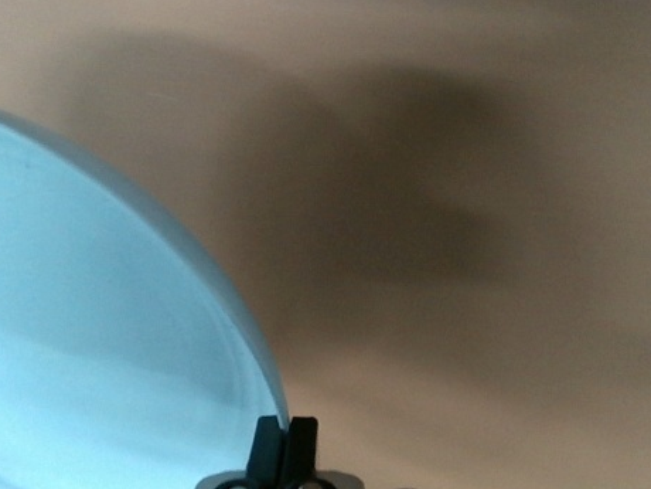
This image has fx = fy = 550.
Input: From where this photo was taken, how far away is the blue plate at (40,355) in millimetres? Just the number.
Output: 186
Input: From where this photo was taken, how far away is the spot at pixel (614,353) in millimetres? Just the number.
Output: 206
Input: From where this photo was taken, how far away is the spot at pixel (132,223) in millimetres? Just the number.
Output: 150
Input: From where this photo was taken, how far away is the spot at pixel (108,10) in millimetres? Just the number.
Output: 241
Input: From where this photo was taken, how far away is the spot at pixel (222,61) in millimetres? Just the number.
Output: 226
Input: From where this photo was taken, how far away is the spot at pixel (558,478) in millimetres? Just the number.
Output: 250
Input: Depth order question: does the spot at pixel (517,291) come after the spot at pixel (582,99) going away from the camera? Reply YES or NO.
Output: YES
